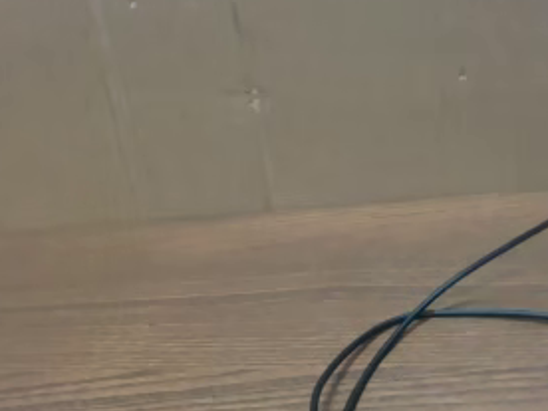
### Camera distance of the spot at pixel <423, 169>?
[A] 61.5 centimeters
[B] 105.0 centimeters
A

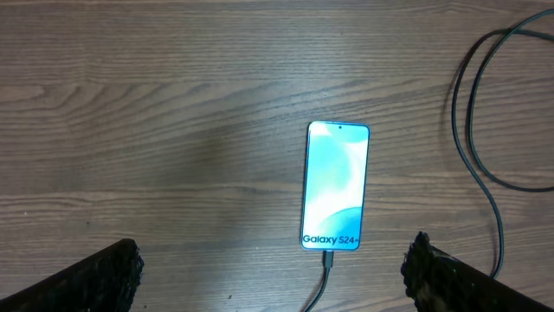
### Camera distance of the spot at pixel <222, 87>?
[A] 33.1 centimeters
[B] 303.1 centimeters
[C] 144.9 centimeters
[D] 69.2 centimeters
A

